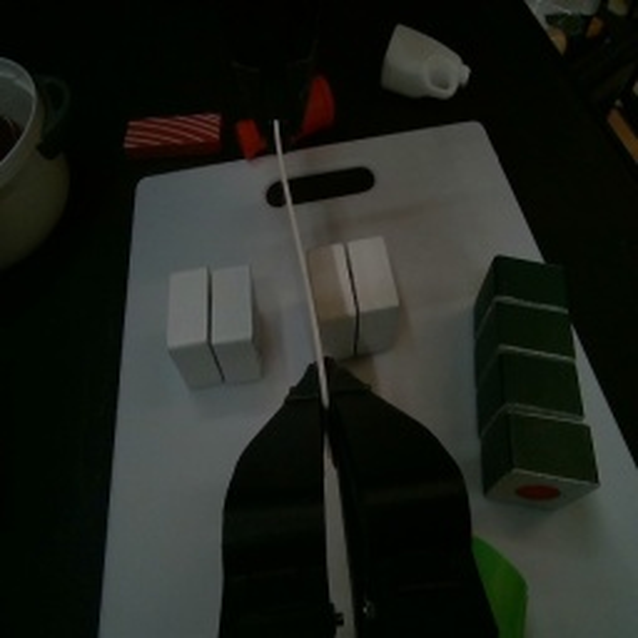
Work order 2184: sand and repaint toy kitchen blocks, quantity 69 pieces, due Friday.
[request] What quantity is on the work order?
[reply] 69 pieces
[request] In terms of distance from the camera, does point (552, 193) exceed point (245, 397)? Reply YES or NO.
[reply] YES.
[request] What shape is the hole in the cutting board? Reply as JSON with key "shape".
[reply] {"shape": "elongated oval"}
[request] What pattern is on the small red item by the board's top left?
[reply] It has thin, light diagonal stripes on red.
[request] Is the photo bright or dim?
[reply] The photo is dim, with dark surroundings.
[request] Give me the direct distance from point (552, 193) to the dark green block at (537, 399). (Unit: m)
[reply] 0.166 m.
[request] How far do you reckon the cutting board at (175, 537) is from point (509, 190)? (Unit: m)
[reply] 0.290 m.
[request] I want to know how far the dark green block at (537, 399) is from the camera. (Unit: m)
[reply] 0.189 m.
